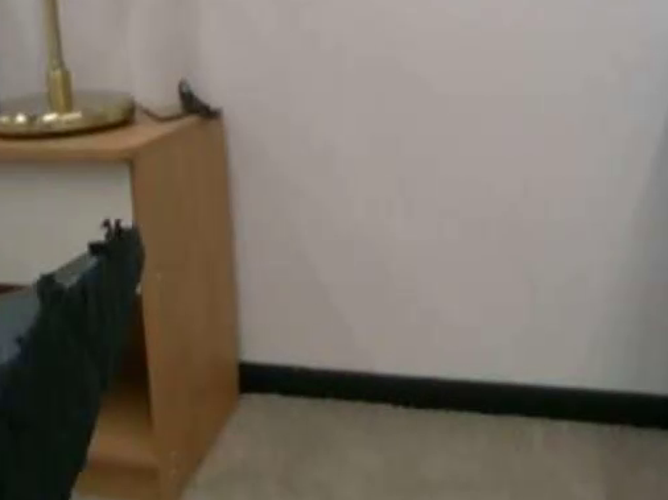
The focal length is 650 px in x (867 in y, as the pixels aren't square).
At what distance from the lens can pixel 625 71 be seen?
3.423ft

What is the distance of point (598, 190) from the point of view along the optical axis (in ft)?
3.584

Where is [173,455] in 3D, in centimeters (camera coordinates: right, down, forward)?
(-25.8, 25.0, 104.3)

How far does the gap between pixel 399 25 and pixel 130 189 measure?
1.655 feet

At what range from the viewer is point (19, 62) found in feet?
4.277

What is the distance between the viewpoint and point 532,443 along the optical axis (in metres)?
1.130

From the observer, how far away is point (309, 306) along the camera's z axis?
1.267m

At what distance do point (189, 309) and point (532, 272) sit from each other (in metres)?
0.607

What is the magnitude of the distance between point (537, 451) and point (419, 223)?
0.370m

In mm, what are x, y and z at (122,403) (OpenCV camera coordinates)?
(-382, 208, 1170)

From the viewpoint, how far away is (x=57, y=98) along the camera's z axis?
105.7 cm

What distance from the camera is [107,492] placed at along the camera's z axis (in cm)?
106.5

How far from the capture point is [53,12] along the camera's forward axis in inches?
41.24

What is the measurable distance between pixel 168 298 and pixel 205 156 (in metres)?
0.218

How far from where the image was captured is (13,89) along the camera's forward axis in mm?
1318

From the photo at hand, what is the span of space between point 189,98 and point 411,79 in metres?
0.408

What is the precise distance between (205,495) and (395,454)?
1.079 ft

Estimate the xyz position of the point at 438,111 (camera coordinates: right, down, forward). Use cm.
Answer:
(18.6, -18.4, 113.2)
